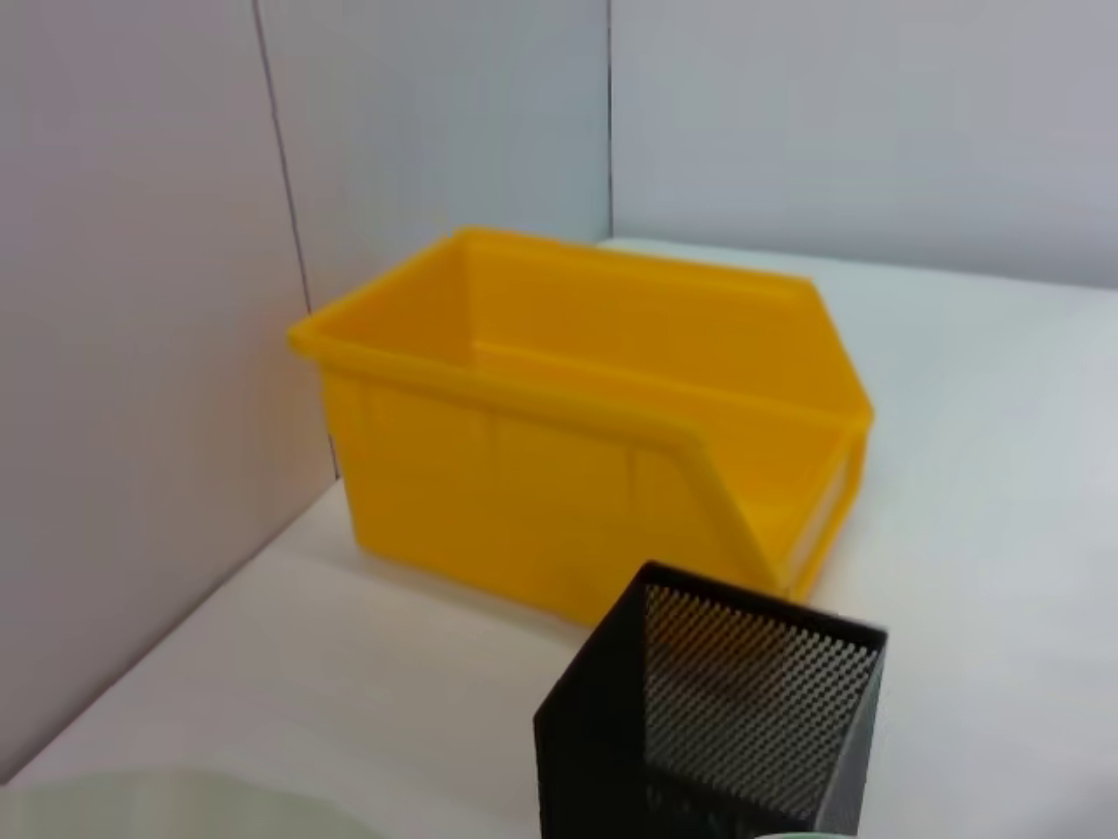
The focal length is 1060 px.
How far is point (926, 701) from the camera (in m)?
0.419
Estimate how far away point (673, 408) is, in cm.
52.4
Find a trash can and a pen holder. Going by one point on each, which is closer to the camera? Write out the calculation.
Trash can: pixel (577, 458), depth ≈ 40.9 cm
Pen holder: pixel (722, 719), depth ≈ 33.5 cm
Depths: 33.5 < 40.9
Closer: pen holder
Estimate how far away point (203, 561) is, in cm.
48.7
